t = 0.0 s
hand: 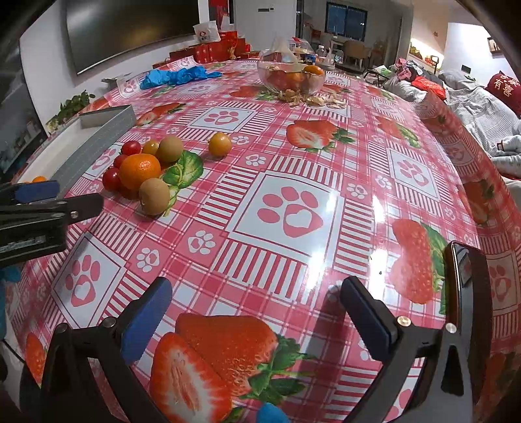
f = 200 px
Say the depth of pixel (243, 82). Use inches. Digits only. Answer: 13.7
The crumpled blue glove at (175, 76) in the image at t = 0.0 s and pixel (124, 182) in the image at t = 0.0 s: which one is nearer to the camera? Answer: pixel (124, 182) in the image at t = 0.0 s
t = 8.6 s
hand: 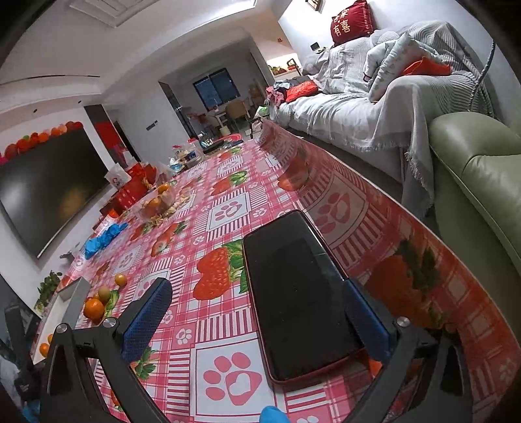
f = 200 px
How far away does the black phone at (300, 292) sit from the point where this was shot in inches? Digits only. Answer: 5.5
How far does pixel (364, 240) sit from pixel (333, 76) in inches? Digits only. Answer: 86.0
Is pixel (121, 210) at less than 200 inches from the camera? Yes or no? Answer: Yes
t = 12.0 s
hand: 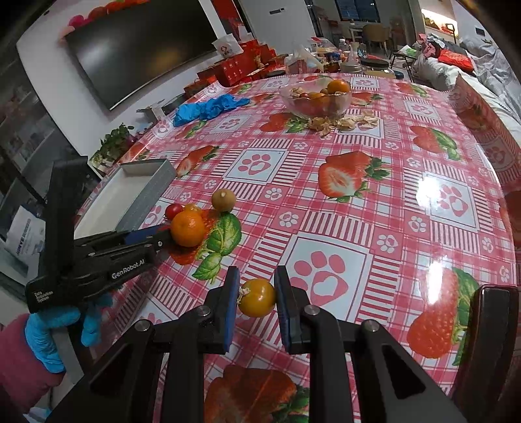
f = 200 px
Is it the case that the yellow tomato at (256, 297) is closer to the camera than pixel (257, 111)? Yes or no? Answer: Yes
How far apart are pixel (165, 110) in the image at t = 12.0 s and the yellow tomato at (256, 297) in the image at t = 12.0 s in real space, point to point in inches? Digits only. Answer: 87.2
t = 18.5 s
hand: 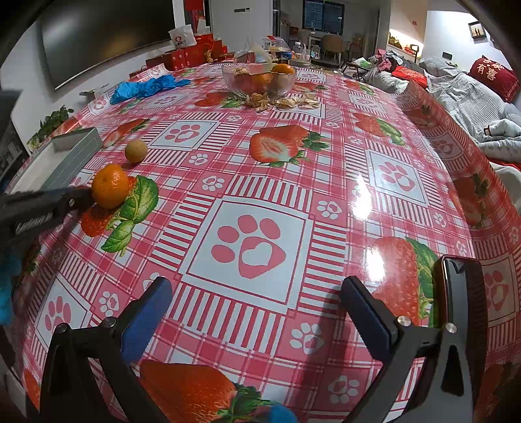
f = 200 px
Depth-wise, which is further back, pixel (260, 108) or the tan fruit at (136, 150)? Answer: pixel (260, 108)
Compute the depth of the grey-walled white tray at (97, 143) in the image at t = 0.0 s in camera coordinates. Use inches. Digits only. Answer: 7.7
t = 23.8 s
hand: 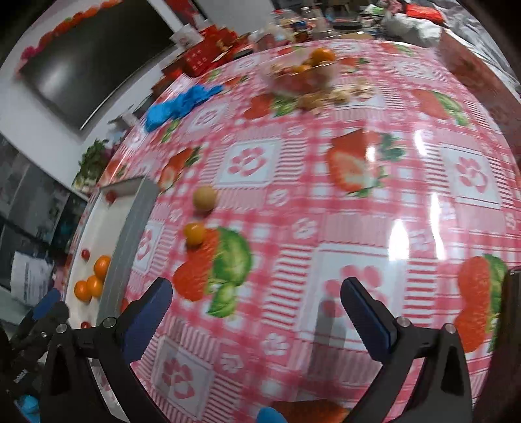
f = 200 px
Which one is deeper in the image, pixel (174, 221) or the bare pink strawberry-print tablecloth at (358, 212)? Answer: pixel (174, 221)
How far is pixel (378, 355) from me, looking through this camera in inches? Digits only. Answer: 2.2
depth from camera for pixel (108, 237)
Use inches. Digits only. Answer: 11.6
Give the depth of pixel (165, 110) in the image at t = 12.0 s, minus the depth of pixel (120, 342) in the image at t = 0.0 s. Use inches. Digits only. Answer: 64.8
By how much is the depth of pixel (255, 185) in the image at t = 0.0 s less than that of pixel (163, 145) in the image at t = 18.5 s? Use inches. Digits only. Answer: 1.8
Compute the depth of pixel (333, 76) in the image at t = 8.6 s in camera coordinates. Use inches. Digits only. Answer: 60.5
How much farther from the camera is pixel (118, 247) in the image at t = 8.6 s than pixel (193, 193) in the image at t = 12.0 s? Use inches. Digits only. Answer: 7.3
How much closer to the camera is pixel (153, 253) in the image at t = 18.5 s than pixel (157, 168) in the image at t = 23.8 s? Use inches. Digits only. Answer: 7.4
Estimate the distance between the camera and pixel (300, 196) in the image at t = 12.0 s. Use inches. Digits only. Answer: 8.2
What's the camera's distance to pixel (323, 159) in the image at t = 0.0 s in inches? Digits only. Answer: 7.2
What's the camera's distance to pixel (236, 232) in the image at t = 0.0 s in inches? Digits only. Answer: 5.4
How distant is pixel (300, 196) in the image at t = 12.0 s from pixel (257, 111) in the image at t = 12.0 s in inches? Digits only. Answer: 10.8
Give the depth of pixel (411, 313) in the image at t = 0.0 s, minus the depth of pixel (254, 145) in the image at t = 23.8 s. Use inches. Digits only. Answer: -5.3
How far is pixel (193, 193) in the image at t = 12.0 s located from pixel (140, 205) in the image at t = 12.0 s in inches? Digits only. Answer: 3.5
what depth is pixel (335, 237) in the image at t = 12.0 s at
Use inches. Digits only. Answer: 6.6
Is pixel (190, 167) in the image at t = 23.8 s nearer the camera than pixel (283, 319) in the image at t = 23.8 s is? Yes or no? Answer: No
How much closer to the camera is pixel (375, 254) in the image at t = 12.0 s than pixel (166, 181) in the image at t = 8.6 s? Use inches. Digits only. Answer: 29.6
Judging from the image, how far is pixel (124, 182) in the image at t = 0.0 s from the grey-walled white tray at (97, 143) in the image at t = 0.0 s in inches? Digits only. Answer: 5.2
